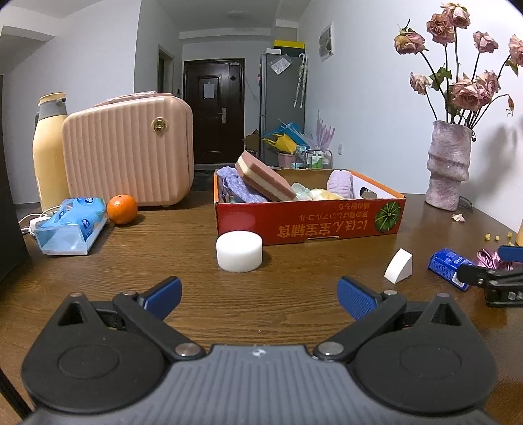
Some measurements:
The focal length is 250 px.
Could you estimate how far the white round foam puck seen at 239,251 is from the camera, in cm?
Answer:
~30.0 cm
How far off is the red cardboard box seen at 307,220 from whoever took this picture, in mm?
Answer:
~364 mm
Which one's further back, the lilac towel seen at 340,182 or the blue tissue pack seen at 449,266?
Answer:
the lilac towel
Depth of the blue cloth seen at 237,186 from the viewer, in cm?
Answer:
~40.0 cm
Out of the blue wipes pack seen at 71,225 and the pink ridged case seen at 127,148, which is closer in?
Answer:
the blue wipes pack
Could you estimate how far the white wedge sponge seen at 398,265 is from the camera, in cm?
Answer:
~27.6 cm
